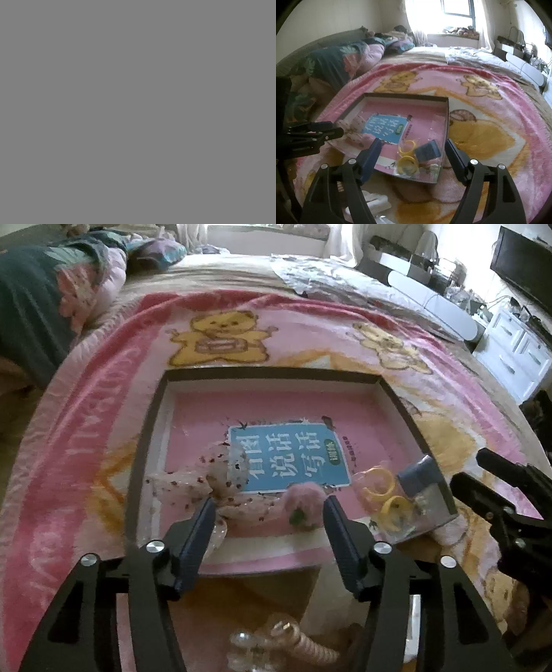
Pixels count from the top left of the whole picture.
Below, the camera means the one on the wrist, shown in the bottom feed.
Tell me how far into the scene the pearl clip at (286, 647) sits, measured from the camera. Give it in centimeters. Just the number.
11.5
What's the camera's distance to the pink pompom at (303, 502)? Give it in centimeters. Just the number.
18.2
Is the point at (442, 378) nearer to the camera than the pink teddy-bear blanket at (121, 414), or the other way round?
pink teddy-bear blanket at (121, 414)
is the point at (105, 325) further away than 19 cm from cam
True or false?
True
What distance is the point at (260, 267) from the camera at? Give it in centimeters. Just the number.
83.8
